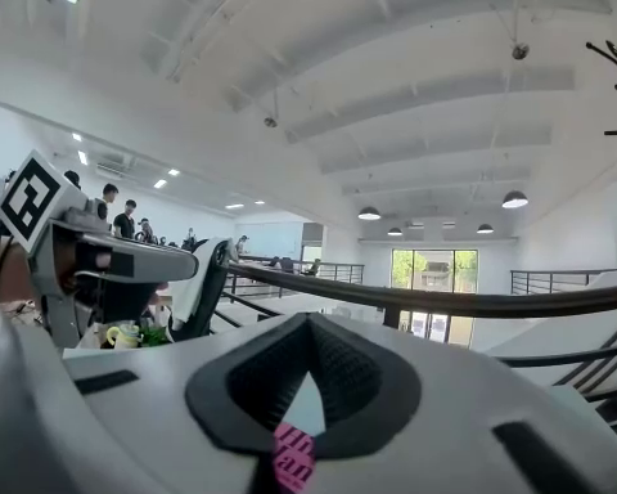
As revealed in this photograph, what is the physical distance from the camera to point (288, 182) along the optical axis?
172.08 inches

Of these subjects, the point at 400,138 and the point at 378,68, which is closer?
the point at 378,68

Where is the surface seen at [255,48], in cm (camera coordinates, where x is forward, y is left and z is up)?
(170.8, 73.0, 259.5)

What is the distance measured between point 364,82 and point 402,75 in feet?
1.986

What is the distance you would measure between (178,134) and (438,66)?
4088mm

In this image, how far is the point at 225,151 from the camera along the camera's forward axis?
3.114m

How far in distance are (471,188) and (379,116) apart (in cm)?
358.7

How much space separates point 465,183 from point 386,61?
3696 millimetres

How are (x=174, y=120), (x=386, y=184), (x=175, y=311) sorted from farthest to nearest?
1. (x=386, y=184)
2. (x=174, y=120)
3. (x=175, y=311)

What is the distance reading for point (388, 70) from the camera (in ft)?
6.351

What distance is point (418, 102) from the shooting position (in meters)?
2.317

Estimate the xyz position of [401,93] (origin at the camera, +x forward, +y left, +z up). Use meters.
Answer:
(2.336, -1.534, 2.430)

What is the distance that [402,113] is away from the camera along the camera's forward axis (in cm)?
271.8

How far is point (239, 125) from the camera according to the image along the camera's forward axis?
3.109 meters

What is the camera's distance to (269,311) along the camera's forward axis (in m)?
1.103

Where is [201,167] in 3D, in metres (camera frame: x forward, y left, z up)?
(2.899, 1.873, 1.318)

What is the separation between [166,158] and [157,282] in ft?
11.089

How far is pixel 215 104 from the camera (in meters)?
2.627

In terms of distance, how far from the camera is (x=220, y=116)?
2.782m

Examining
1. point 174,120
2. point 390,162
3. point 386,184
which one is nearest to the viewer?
point 174,120

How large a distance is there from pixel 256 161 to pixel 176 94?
6.358ft

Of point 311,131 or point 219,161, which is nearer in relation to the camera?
point 219,161

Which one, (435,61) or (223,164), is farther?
(223,164)
